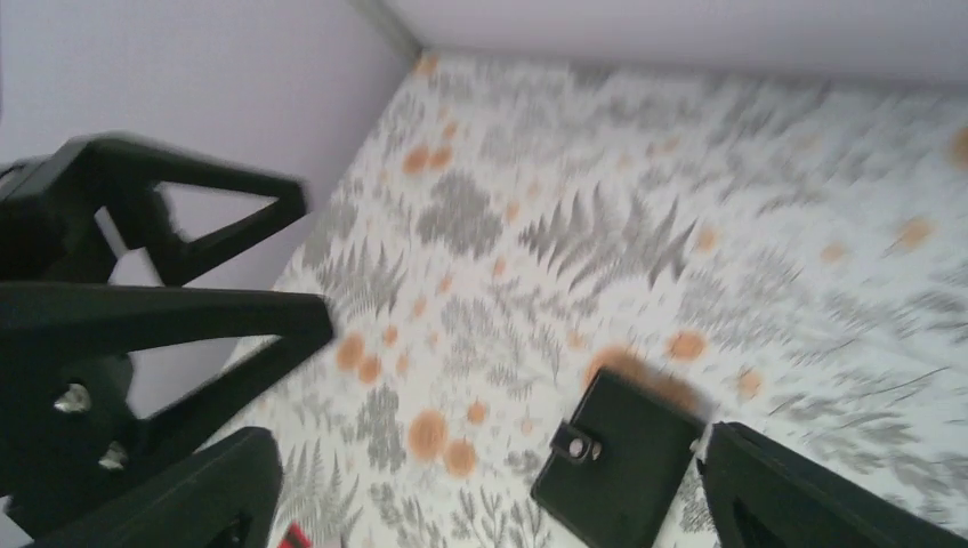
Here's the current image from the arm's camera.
[request] how far left right up down to get on the black card holder near (x=610, y=478)
Measure in millimeters. No need to be exact. Answer in a sentence.
[reply] The end effector points straight at the black card holder near (x=610, y=478) after shifting 74 millimeters right and 180 millimeters down.
[request] How far must the end effector move forward until its tips are level with the black card holder near (x=610, y=478), in millimeters? No need to be exact. Answer in a sentence.
[reply] Depth-wise, along the approach, the black card holder near (x=610, y=478) lies in front of the fingers by 159 millimeters.
